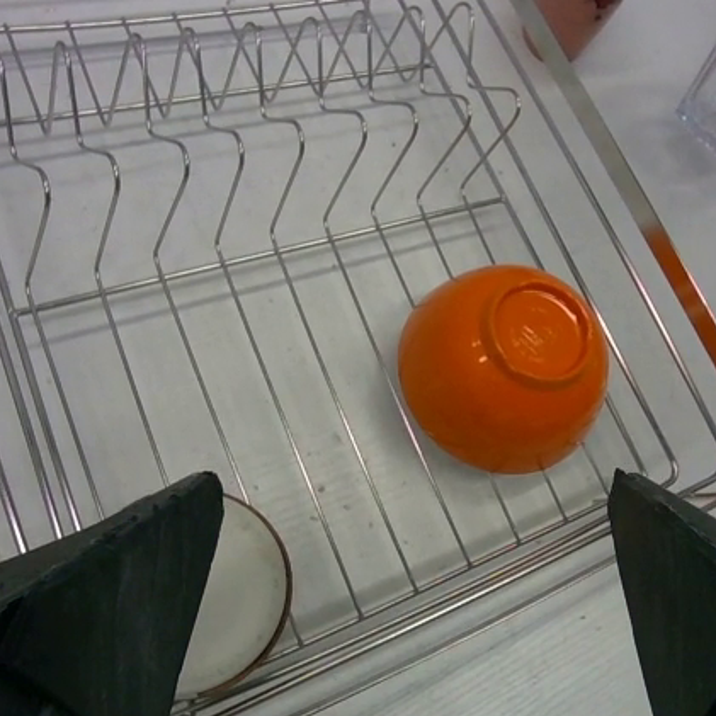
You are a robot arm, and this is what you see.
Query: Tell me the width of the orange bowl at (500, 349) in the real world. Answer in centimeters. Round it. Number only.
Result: 11
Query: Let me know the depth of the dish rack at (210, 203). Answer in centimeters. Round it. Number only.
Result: 38
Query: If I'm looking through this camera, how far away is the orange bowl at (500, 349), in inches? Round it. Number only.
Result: 12
